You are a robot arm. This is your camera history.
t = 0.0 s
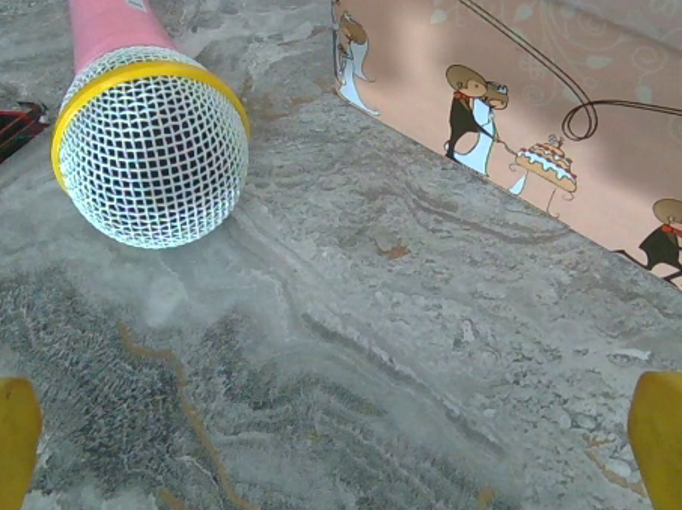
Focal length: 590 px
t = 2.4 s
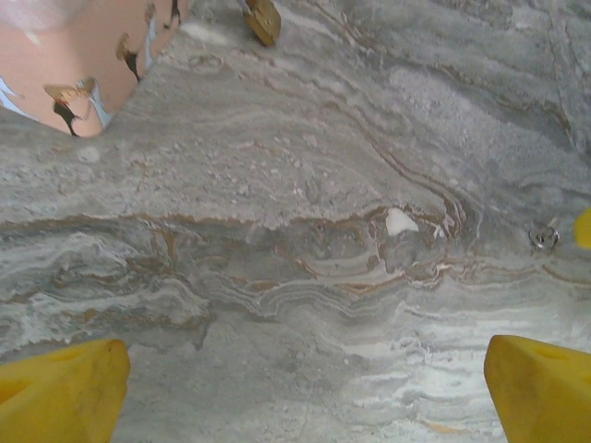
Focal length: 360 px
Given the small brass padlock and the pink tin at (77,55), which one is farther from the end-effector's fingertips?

The small brass padlock

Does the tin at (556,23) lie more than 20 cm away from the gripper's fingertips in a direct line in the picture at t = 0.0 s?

No

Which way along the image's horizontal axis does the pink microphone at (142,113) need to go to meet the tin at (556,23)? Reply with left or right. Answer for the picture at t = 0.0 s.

Right

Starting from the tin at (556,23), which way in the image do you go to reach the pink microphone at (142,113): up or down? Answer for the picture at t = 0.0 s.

Down

